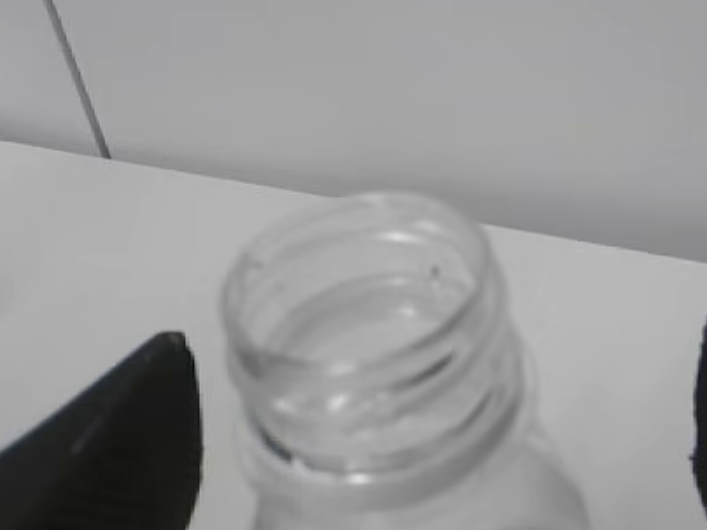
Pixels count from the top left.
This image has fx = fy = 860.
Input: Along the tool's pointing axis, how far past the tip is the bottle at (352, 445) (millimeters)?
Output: 134 mm
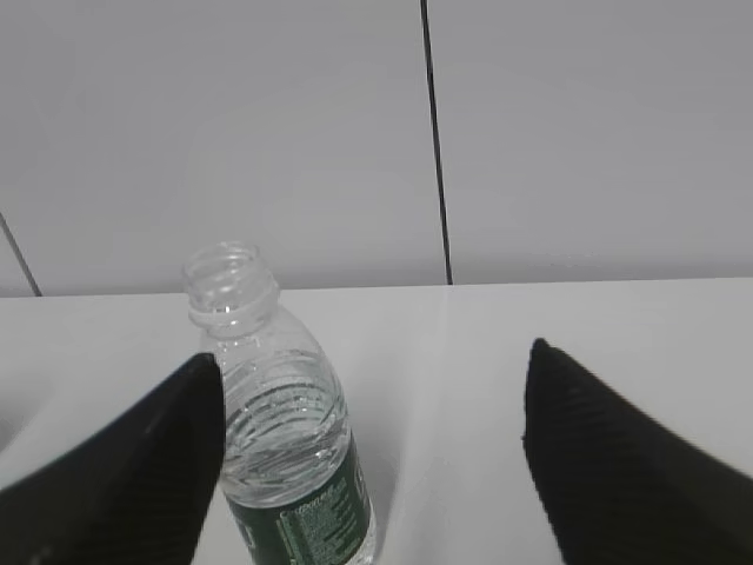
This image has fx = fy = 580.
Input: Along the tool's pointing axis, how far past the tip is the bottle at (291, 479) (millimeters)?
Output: 74 mm
